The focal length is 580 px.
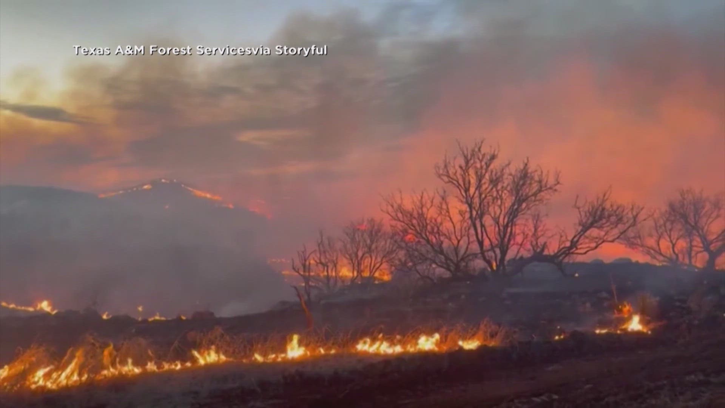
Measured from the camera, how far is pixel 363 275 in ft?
184

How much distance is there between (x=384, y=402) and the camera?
1095 cm

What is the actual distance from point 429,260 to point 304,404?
23.0 meters

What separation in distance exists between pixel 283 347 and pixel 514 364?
6088 millimetres

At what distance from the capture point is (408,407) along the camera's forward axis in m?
10.6

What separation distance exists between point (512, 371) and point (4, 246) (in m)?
74.2

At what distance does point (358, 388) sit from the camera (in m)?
11.8

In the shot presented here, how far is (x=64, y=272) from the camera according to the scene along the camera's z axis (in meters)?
69.2

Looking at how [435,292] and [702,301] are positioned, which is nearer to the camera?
[702,301]

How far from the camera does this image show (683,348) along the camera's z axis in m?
16.5

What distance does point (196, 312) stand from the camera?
98.7 feet

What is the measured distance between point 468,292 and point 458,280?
3.06 m

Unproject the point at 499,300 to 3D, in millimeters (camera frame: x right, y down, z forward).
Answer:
(6528, 4583, 27719)

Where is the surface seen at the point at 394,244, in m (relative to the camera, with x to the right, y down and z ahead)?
(2.74, 3.48, 49.38)

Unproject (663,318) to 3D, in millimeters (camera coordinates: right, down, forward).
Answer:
(11530, 4379, 22281)

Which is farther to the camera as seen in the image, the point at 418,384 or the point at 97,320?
the point at 97,320

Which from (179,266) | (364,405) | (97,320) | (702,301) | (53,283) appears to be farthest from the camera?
(179,266)

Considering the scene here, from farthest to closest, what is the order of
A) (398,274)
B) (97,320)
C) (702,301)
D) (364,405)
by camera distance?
(398,274) > (97,320) > (702,301) > (364,405)

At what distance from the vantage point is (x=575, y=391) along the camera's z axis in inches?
456

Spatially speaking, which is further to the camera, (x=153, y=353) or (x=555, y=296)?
(x=555, y=296)

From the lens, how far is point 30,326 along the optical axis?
1099 inches

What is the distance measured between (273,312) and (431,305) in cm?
752

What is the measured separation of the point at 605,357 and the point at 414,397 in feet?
22.4
